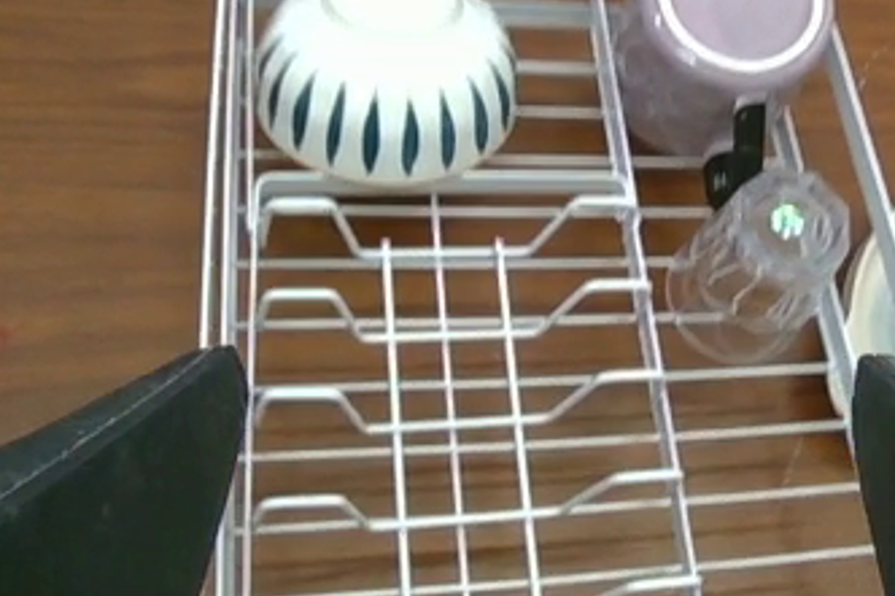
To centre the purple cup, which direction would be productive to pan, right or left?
right
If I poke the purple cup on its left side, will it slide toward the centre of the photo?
no
